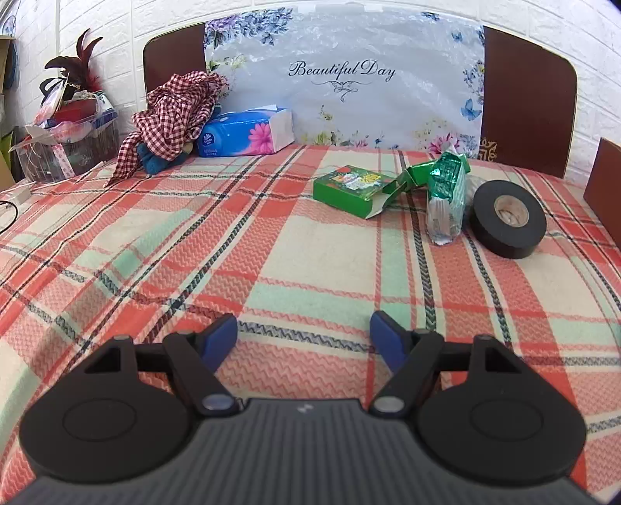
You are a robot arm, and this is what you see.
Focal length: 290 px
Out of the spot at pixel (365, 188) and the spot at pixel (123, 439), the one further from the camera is the spot at pixel (365, 188).
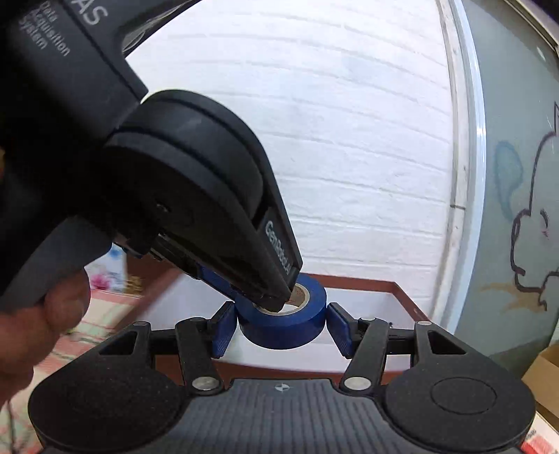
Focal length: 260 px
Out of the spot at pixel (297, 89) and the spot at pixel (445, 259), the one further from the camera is the spot at pixel (445, 259).
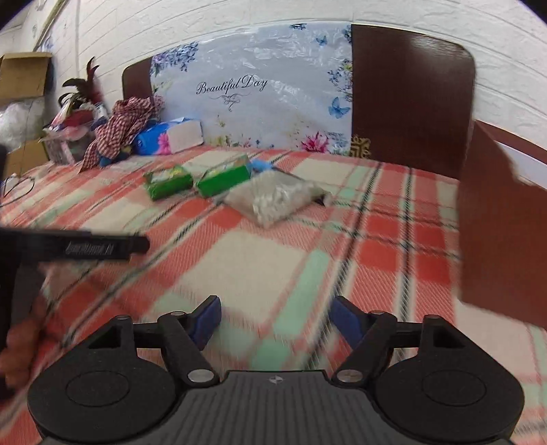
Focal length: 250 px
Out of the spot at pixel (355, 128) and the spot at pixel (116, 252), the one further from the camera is the spot at pixel (355, 128).
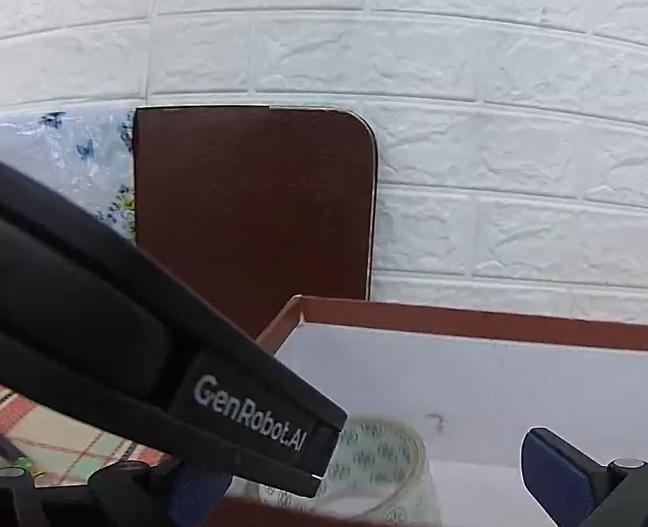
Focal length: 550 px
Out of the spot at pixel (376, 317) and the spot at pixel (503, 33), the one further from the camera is the spot at pixel (503, 33).
